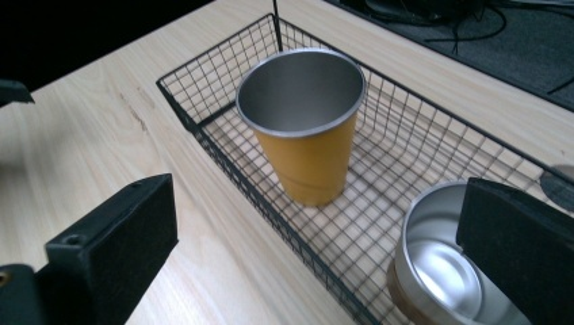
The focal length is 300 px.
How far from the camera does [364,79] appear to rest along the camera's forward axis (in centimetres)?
18.7

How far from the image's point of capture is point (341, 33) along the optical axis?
16.14 inches

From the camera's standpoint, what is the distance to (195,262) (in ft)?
0.830

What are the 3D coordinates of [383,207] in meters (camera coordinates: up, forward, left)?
(-0.040, 0.258, -0.085)

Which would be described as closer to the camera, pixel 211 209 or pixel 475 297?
pixel 475 297

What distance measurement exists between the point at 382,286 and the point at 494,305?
7.6 cm

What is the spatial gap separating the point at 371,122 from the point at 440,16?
141.2cm

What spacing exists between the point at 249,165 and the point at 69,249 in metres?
0.250

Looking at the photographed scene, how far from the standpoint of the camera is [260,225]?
0.868 feet

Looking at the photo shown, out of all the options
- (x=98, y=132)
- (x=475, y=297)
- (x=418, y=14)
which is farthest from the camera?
(x=418, y=14)

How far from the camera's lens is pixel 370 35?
15.74 inches

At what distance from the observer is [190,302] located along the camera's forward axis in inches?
9.26

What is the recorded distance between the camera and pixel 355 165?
0.286 meters

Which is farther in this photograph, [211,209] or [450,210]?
[211,209]

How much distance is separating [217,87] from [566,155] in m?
0.373

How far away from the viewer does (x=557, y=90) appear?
1106 mm

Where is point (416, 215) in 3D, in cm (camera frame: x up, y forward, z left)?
(-3.4, 18.8, -8.3)

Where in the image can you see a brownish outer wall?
[405,298]
